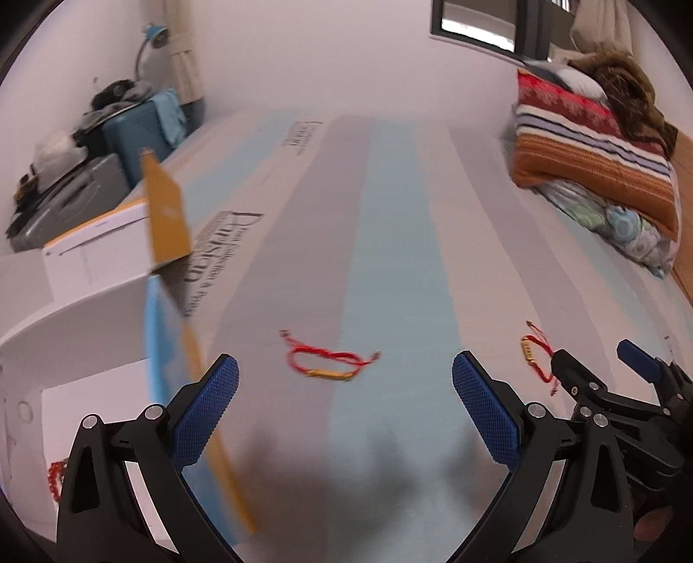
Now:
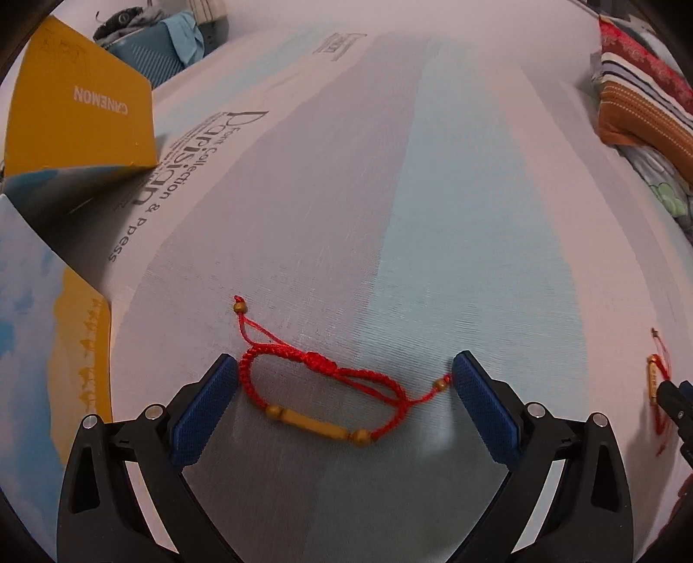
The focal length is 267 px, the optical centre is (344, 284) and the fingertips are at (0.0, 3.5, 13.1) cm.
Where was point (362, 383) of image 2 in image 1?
[341, 358]
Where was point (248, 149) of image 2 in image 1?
[260, 246]
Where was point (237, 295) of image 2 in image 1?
[281, 329]
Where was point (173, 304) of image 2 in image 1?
[245, 337]
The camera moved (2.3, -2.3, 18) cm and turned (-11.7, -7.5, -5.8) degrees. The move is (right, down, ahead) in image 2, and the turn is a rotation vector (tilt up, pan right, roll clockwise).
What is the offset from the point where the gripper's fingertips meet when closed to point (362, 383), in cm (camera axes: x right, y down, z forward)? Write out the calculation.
Match in image 1: (341, 358)
Lens distortion: small
With the camera's turn undone = (341, 358) rotated by (11.7, 7.5, 5.8) degrees = (371, 303)
Shift in y = 303 - 383 = -80 px
Pixels from centre = 303 - 284 = 19 px
Depth = (focal length × move down - pixels from centre × move ahead) / shift = (267 × (-2.3) - 19 × 18) / (-80) = (-614.1 - 342) / (-80) = -956.1 / (-80) = 12.0 cm
Right of the camera ≈ 0.8 cm
Down from the camera ≈ 4.6 cm
From the fingertips = (right, down, depth) - fingertips = (0.8, 4.6, 12.0) - (0.0, 3.5, 13.1) = (0.8, 1.1, -1.1) cm
Between the fingers? yes
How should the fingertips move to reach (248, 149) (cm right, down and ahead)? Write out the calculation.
Match in image 1: (260, 246)
Lens distortion: too large to triangulate
Estimated depth ≈ 22.8 cm
Right of the camera ≈ -9.6 cm
Down from the camera ≈ -13.4 cm
From the fingertips = (right, down, depth) - fingertips = (-9.6, -13.4, 22.8) - (0.0, 3.5, 13.1) = (-9.6, -16.9, 9.7) cm
Between the fingers? no
